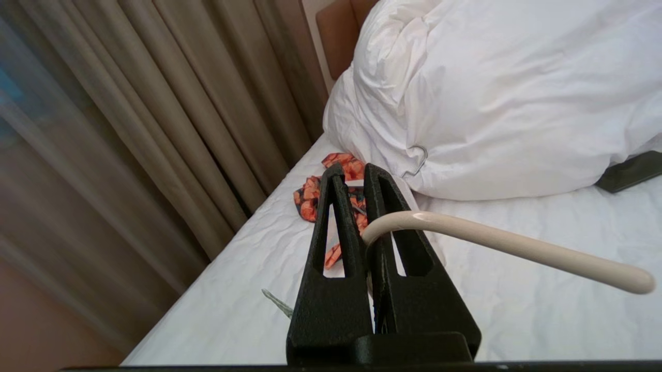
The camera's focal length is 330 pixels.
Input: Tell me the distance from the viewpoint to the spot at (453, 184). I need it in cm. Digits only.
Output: 77.7
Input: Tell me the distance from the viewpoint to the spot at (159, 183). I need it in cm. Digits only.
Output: 127.7
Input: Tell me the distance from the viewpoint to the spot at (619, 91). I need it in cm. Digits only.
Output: 65.5
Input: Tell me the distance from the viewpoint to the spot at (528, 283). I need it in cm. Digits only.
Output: 60.7
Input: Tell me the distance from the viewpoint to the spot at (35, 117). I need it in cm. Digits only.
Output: 106.2
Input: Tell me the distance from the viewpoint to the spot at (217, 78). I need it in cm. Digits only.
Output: 143.6
